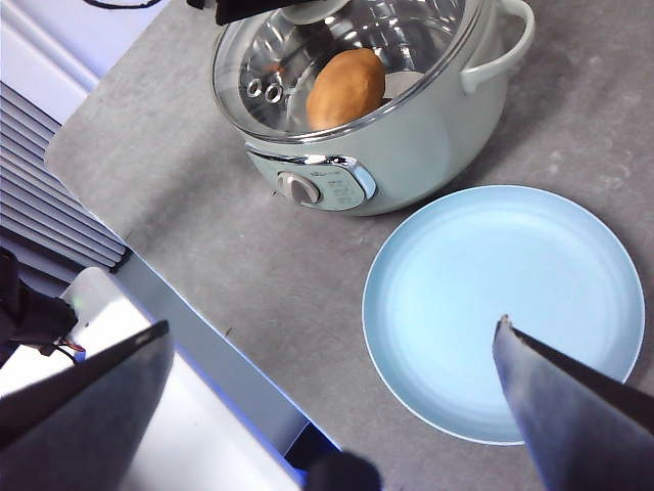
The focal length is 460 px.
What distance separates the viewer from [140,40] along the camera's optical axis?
31.20 inches

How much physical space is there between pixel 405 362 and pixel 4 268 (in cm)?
39.9

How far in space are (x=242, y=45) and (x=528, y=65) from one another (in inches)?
10.88

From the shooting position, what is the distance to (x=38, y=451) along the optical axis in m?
0.078

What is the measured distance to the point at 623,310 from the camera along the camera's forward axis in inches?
12.70

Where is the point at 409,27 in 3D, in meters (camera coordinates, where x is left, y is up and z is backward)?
(-0.072, 0.210, -0.448)

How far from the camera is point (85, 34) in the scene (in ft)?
3.953

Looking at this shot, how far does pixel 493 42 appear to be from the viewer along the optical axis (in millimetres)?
334

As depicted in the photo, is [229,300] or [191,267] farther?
[191,267]

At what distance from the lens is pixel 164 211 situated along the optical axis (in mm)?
580

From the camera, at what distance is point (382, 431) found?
0.363 m

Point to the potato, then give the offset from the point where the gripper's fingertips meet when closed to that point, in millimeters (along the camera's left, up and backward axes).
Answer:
(345,87), offset (-9, 160, -260)

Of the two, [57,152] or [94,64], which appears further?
[94,64]

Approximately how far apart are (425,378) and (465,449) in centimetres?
5.6

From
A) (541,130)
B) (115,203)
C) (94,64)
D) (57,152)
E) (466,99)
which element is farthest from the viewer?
(94,64)

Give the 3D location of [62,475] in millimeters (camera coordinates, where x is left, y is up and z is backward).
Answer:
(50, -42, -85)

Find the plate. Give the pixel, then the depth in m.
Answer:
[451, 277], 0.388 m

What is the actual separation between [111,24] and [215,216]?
0.969m

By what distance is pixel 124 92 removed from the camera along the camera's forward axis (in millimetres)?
741
